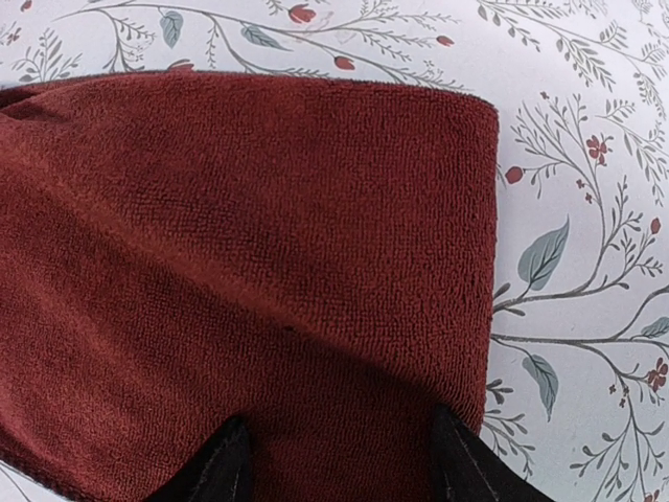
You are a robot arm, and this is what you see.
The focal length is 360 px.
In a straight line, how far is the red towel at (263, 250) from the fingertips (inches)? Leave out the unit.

2.2

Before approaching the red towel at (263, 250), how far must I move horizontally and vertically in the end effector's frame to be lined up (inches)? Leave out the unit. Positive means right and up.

(-0.8, 1.9)

